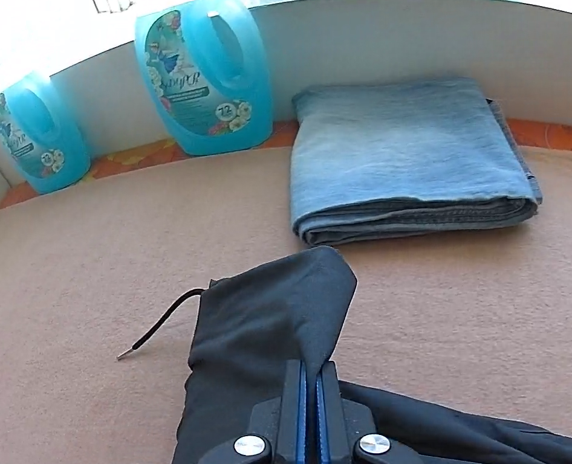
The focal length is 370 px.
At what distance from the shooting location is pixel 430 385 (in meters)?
0.24

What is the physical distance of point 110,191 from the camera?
509 mm

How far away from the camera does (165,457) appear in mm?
232

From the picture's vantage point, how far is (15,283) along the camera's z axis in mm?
422

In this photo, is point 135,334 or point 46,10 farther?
point 46,10

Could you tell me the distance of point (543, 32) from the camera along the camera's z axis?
0.36 meters

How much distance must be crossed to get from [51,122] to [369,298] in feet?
1.85

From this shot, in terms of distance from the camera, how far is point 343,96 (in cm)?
46.9

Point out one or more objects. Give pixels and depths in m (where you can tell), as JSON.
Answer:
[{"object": "pants", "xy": [265, 318]}, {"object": "peach terry-cloth table cover", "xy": [513, 318], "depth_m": 0.257}]

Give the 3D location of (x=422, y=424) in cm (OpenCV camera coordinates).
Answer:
(8.0, 11.2, 18.8)

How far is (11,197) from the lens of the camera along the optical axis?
64.3cm

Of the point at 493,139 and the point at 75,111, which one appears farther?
the point at 75,111

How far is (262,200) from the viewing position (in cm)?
41.0

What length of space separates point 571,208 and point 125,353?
0.48 m

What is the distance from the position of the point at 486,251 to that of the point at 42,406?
1.474ft

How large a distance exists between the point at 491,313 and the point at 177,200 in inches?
14.35

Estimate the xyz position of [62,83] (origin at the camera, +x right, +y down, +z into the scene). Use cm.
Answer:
(-37.2, -26.0, 51.1)

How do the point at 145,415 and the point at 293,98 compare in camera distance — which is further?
the point at 293,98
